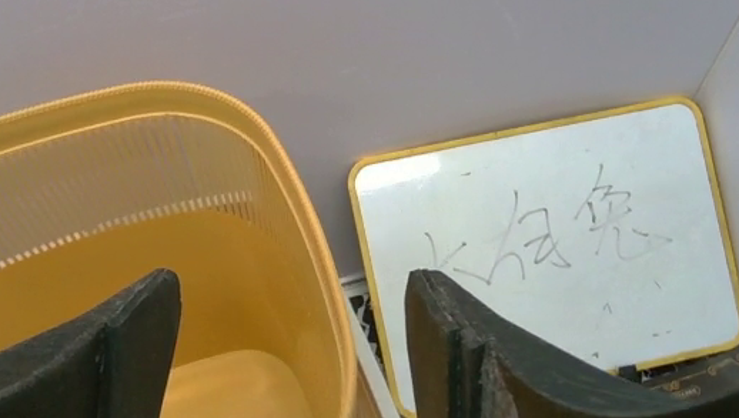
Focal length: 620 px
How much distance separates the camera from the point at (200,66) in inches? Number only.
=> 15.0
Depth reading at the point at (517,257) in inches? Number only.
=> 20.0
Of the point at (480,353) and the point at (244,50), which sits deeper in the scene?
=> point at (244,50)
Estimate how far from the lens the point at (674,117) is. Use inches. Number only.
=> 20.7
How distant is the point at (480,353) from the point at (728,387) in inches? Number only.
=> 20.4
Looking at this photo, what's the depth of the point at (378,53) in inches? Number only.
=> 16.3
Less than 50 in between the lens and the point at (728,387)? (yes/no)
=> yes
